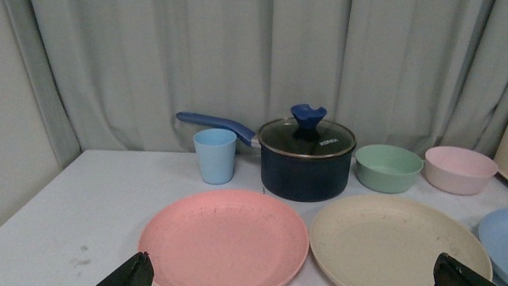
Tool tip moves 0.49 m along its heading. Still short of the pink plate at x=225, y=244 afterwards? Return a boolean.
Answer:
False
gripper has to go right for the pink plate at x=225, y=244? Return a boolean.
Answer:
False
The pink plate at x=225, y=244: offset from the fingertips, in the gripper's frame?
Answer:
0.047 m to the left, 0.250 m down and 0.303 m forward
